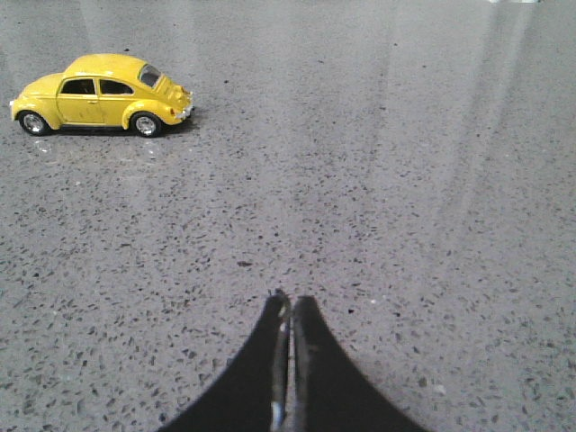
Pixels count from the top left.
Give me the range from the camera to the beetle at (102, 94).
0.270 meters or so.
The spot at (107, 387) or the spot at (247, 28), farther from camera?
It would be the spot at (247, 28).
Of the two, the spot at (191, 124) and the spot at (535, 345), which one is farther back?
The spot at (191, 124) is further away.
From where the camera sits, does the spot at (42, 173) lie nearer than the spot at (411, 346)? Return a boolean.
False
